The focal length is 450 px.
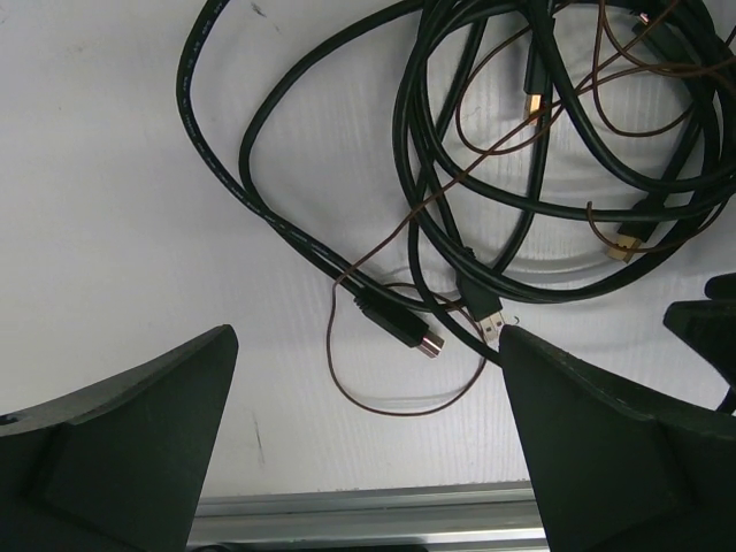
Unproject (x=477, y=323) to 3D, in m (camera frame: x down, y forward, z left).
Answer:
(0.019, 0.241, -0.065)

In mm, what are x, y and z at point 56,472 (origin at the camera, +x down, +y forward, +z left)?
(27, 67, 44)

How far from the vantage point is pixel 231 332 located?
0.482 ft

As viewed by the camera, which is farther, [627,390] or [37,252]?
[37,252]

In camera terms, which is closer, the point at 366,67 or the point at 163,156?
the point at 366,67

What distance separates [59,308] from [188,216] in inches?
3.90

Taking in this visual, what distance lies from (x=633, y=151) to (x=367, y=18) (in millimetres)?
134

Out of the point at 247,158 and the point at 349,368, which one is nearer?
the point at 247,158

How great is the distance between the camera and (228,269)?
240mm

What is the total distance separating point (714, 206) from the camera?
7.57 inches

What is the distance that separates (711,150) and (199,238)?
0.810ft

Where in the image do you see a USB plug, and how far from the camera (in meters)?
(491, 317), 0.239 meters

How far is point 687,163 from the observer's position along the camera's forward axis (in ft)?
0.662

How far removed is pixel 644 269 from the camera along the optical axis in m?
0.213

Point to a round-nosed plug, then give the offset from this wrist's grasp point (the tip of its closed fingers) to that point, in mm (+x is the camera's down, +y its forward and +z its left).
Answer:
(427, 342), offset (12, 93, -39)

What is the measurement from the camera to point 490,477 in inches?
11.19

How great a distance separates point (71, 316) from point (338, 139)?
0.599 ft

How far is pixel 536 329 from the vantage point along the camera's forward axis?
0.790 feet

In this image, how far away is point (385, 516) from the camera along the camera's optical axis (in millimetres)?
304

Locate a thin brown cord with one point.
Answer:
(399, 414)
